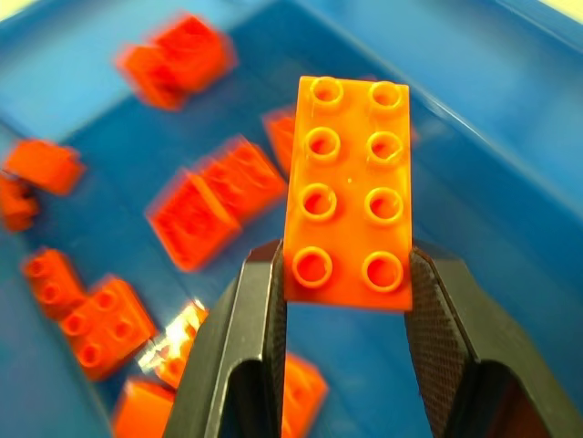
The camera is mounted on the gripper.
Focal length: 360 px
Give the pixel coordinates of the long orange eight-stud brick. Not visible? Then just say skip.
(349, 186)

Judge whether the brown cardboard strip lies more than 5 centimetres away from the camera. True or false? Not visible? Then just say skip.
skip

